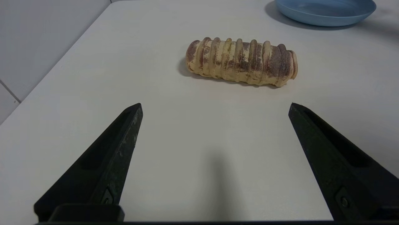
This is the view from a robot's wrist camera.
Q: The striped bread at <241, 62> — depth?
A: 247 mm
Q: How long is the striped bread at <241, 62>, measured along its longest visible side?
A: 143 mm
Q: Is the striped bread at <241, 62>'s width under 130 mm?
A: Yes
